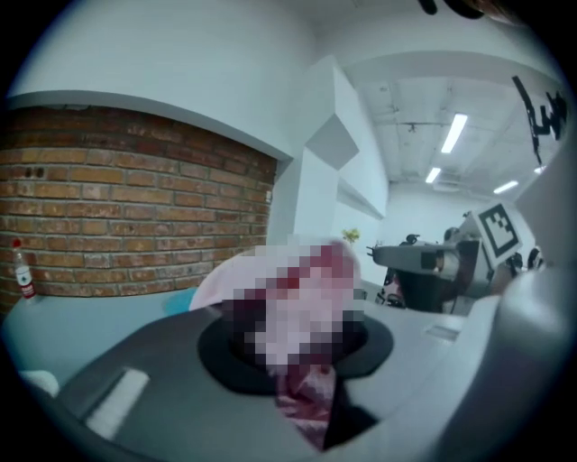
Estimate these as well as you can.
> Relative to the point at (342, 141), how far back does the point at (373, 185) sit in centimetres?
140.6
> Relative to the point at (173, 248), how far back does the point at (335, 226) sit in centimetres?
99.8
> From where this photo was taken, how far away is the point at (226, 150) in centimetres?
52.8
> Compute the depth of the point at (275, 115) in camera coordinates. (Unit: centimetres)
52.4
